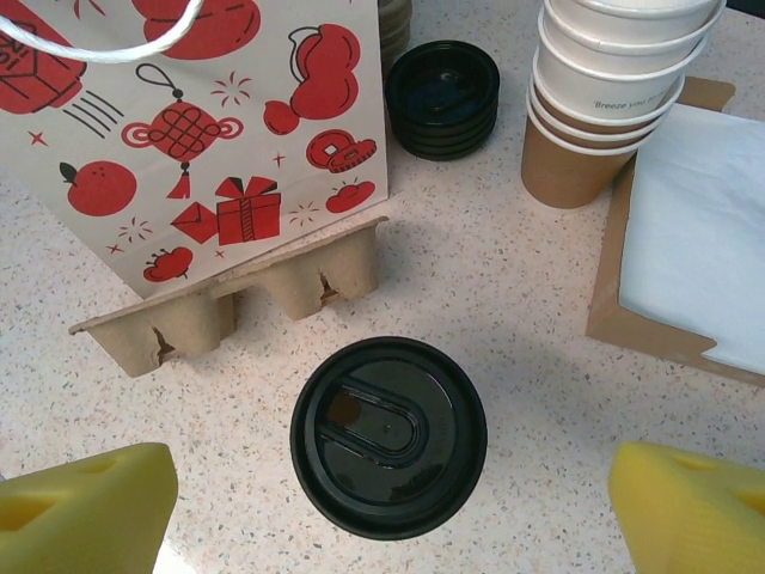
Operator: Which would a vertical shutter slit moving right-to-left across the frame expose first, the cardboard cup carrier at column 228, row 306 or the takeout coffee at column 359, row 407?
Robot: The takeout coffee.
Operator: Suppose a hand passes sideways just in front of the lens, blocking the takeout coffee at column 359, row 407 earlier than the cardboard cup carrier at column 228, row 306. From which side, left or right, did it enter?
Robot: Right.
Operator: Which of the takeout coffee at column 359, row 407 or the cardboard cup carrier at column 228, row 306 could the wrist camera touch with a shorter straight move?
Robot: The takeout coffee.
